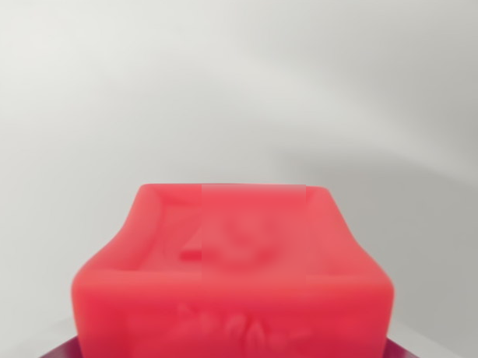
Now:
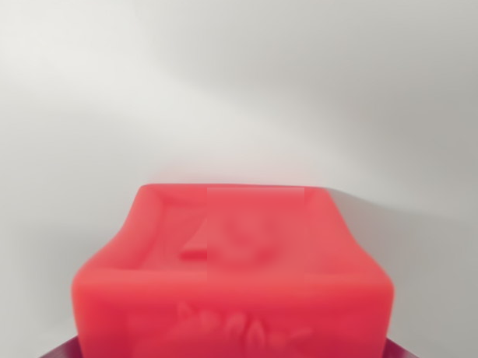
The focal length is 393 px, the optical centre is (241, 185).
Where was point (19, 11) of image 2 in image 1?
[113, 35]
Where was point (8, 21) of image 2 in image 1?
[106, 40]
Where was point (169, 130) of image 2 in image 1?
[196, 103]
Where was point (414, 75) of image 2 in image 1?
[337, 71]
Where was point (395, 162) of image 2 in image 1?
[329, 123]
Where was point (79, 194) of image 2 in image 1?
[142, 142]
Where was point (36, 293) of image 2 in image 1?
[114, 204]
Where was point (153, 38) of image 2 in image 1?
[188, 50]
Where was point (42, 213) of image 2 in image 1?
[120, 154]
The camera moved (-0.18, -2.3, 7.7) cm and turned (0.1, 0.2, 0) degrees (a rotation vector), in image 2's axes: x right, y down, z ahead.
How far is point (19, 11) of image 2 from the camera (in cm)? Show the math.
Match in image 1: (113, 35)
Lens distortion: small
Without the rotation = (113, 35) rotated by (-0.1, -0.2, 0) degrees = (112, 36)
Parallax in x = 112 - 19 = 93 px
Pixels from centre = 112 - 241 = -129 px
Depth = (focal length * move right - pixels from centre * move ahead) / parallax = (393 * (-0.18) - (-129) * 7.7) / 93 = (-70.74 - (-993.3)) / 93 = 922.56 / 93 = 9.9 cm
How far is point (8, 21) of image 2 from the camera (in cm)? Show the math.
Match in image 1: (106, 40)
Lens distortion: small
Without the rotation = (106, 40) rotated by (-0.1, -0.2, 0) degrees = (105, 41)
Parallax in x = 105 - 8 = 97 px
Pixels from centre = 105 - 241 = -136 px
Depth = (focal length * move right - pixels from centre * move ahead) / parallax = (393 * (-0.18) - (-136) * 7.7) / 97 = (-70.74 - (-1047.2)) / 97 = 976.46 / 97 = 10.1 cm
